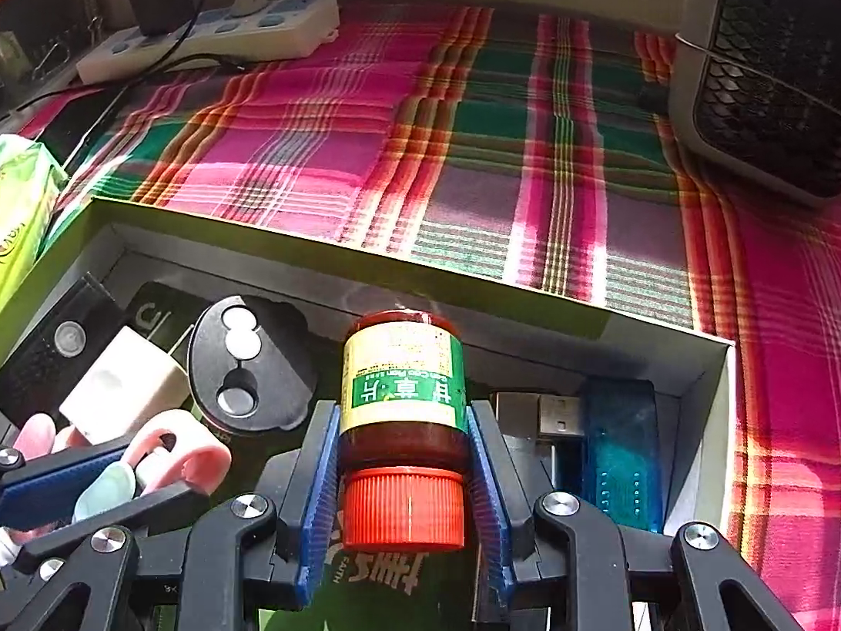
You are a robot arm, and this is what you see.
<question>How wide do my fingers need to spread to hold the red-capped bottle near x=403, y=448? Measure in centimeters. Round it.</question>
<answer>3 cm</answer>
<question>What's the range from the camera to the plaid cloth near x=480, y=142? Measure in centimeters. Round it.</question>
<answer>22 cm</answer>
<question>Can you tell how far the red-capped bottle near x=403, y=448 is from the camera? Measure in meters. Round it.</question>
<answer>0.10 m</answer>
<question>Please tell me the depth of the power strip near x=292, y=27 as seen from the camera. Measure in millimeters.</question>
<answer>286 mm</answer>
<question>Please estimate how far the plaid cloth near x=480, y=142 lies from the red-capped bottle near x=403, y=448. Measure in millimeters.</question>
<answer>168 mm</answer>
